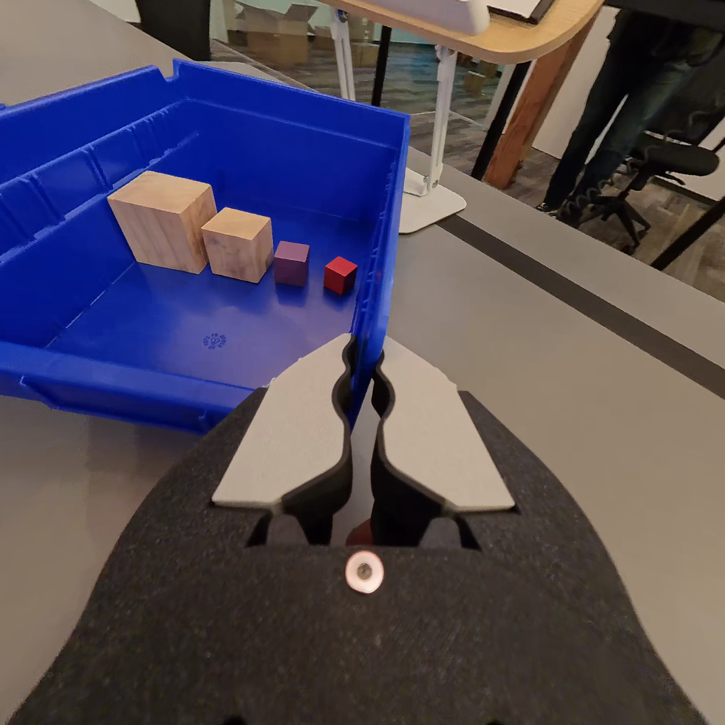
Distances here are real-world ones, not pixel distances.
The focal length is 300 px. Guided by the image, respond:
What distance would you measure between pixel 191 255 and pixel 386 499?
0.788ft

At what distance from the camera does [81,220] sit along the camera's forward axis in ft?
0.654

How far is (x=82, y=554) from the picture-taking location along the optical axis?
13.4 centimetres

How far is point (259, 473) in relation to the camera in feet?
0.225

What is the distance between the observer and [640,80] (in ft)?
4.993

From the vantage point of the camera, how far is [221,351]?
208 millimetres

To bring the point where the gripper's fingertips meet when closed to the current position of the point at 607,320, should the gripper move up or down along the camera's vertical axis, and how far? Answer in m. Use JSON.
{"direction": "up", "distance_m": 0.032}

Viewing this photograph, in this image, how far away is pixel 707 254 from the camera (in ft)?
7.495

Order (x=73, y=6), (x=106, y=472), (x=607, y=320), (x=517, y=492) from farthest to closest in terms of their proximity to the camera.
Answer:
(x=73, y=6) > (x=607, y=320) > (x=106, y=472) > (x=517, y=492)

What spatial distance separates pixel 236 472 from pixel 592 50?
167.12 inches

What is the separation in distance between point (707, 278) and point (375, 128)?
9.626ft

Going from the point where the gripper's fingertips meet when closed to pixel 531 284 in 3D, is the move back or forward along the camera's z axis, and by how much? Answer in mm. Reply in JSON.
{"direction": "forward", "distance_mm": 183}

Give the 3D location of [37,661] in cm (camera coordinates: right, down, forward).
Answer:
(-12.1, 11.2, 11.3)

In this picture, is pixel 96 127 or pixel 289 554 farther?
pixel 96 127

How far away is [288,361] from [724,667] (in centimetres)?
27.7

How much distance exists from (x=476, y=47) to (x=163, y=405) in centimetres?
33.4

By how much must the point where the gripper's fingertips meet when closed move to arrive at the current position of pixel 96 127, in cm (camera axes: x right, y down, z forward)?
(-17.9, -14.7, 6.0)

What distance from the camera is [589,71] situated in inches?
105.82

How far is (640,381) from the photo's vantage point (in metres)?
0.260

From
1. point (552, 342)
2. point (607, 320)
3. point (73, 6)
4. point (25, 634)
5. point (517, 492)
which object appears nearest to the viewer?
point (517, 492)

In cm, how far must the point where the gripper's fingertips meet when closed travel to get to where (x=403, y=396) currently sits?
5.7

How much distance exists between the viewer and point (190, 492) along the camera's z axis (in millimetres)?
64

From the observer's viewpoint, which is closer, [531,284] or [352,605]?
[352,605]

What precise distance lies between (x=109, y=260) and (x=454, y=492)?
0.910 feet

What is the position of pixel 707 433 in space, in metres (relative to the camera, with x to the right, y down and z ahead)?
(0.267, 0.055, 0.235)

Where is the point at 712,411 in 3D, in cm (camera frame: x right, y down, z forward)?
(28.8, 4.1, 25.0)
